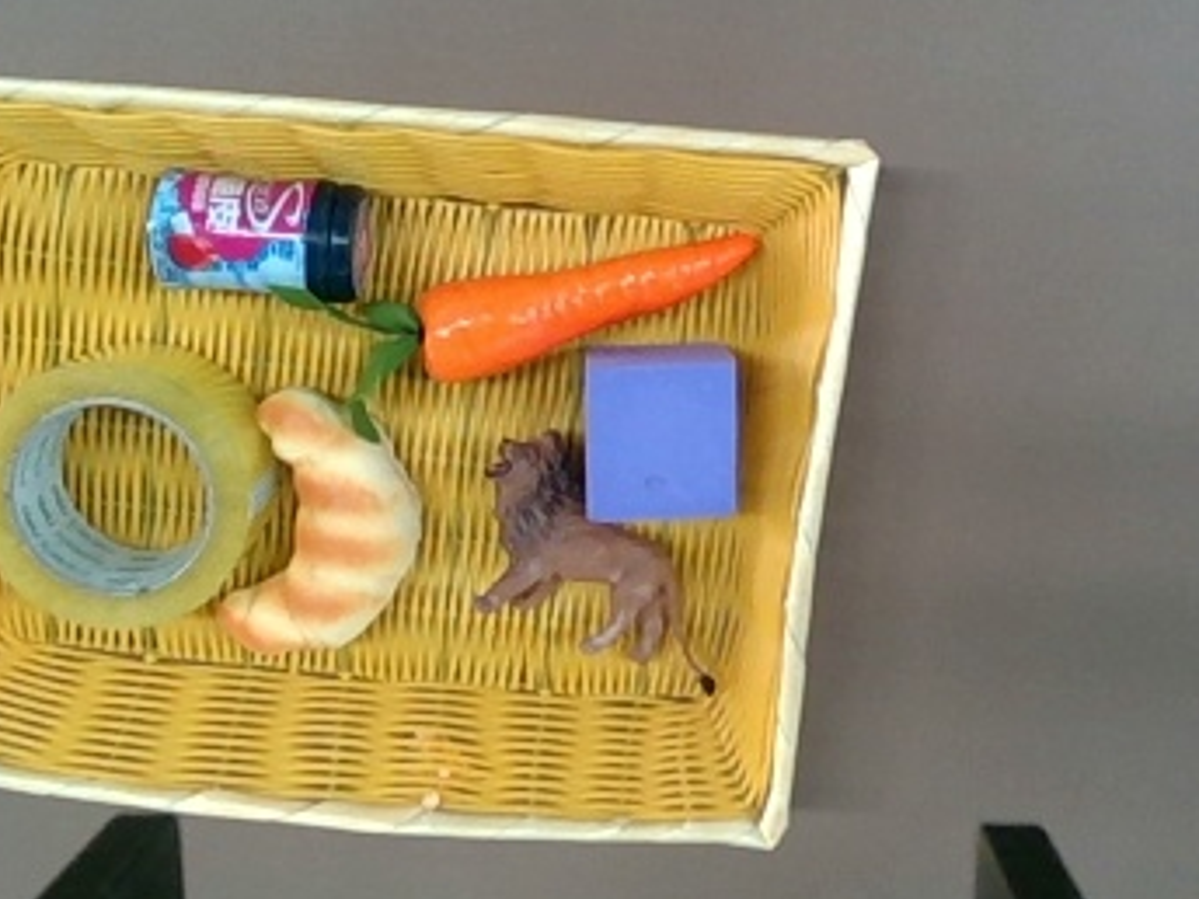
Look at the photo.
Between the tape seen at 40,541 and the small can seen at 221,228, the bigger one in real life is the tape.
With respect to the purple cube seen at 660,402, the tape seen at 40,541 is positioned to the left in the frame.
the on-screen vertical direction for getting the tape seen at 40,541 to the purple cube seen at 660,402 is up
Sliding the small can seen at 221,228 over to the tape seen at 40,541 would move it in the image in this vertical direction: down.
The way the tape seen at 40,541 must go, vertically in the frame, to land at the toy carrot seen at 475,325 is up.
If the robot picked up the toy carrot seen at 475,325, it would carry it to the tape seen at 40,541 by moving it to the left in the frame.
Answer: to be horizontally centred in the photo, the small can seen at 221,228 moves right.
